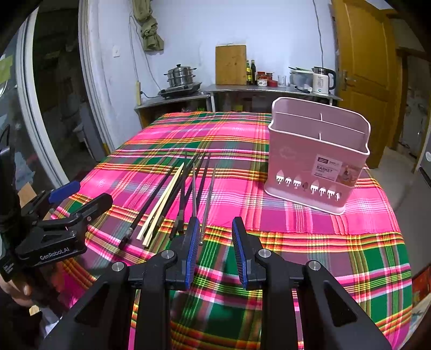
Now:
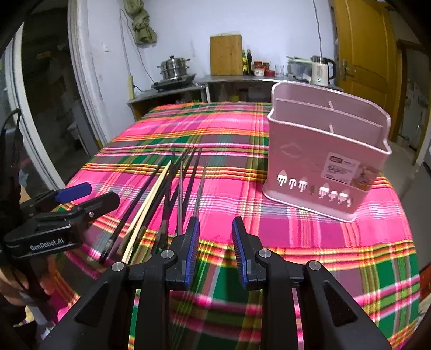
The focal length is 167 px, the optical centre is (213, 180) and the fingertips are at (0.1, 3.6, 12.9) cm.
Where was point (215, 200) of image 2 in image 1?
[224, 195]
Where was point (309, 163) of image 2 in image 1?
[302, 164]
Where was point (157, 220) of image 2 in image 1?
[174, 210]
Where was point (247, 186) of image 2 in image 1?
[251, 184]
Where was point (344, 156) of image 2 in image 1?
[330, 157]
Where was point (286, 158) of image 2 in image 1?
[283, 160]
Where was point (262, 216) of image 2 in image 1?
[263, 207]
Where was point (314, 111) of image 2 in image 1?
[307, 122]
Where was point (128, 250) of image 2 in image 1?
[148, 235]
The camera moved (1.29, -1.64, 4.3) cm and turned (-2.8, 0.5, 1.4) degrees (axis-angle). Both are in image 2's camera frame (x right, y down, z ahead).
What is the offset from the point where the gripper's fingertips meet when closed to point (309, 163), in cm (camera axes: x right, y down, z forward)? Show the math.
Match in image 1: (302, 164)
Lens distortion: too large to triangulate
Estimated depth ≈ 15.5 cm
Right of the camera ≈ 10.2 cm
Down from the camera ≈ -1.8 cm
Offset = (right, down, depth) - fingertips = (10.2, -1.8, 15.5) - (0.1, 3.6, 12.9) = (10.1, -5.4, 2.6) cm
Would closing now pinch that exact spot? no
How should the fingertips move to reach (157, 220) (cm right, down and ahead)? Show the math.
Match in image 1: (174, 210)
Lens distortion: too large to triangulate
Estimated depth ≈ 21.0 cm
Right of the camera ≈ -7.6 cm
Down from the camera ≈ 5.3 cm
Offset = (right, down, depth) - fingertips = (-7.6, 5.3, 21.0) - (0.1, 3.6, 12.9) = (-7.7, 1.7, 8.1) cm
Would closing now pinch that exact spot? no
